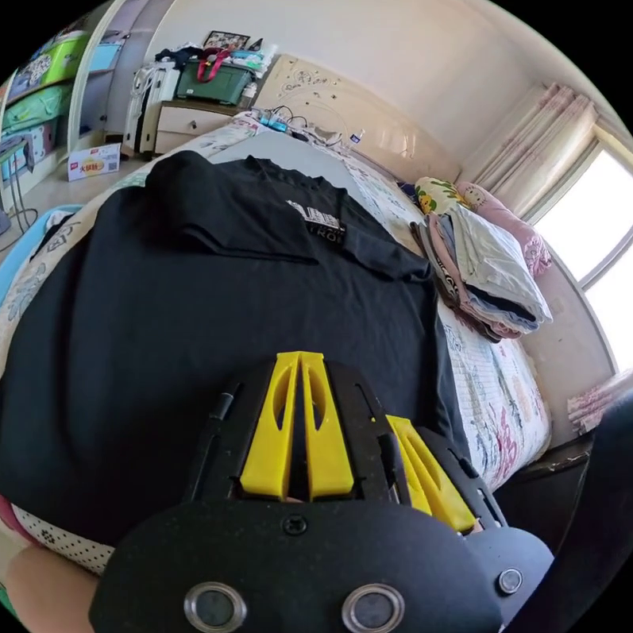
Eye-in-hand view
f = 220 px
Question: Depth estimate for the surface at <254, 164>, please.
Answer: 443 mm

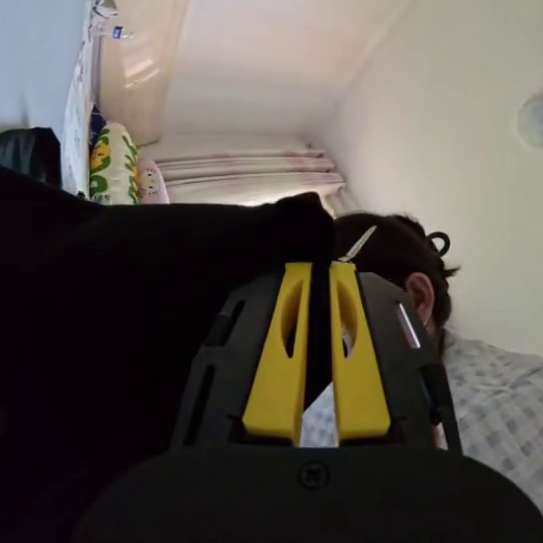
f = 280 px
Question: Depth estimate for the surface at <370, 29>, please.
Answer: 1870 mm

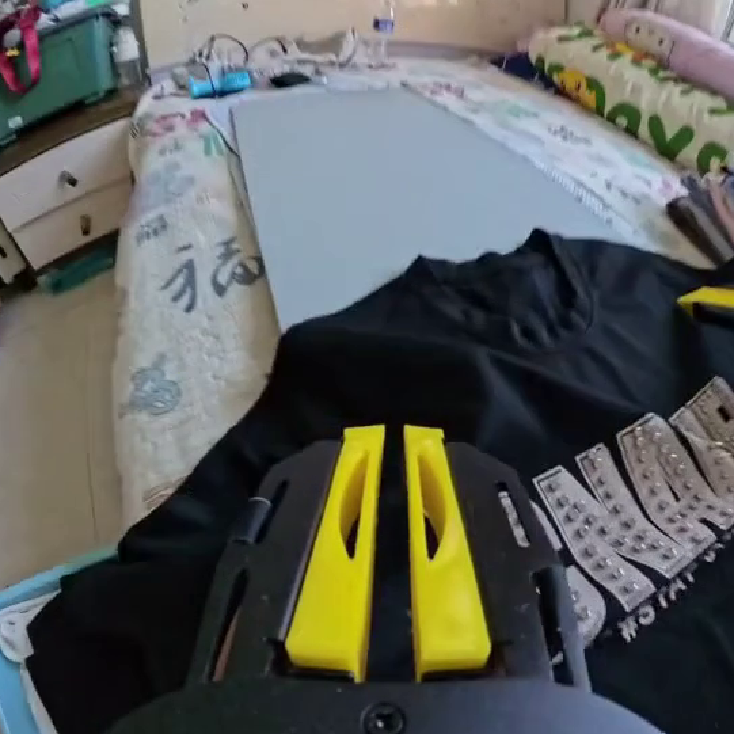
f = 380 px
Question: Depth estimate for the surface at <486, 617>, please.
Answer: 59 mm

